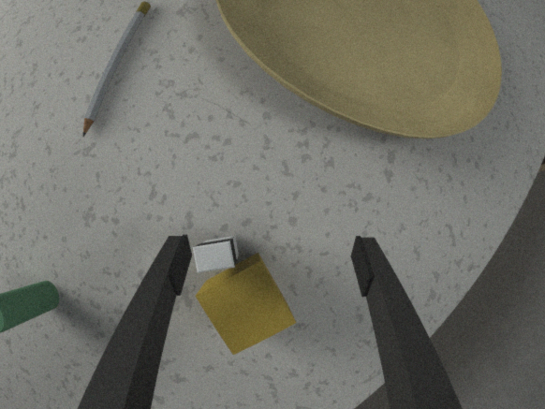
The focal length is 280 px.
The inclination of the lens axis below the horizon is 84°.
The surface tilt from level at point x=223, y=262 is 2°.
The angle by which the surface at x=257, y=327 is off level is 0°.
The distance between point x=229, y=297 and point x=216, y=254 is 28 millimetres.
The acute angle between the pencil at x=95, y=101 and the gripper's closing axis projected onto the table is 76°.
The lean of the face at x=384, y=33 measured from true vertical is 90°.
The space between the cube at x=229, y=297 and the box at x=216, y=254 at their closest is 5 millimetres.
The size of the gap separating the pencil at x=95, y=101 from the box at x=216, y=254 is 125 millimetres.
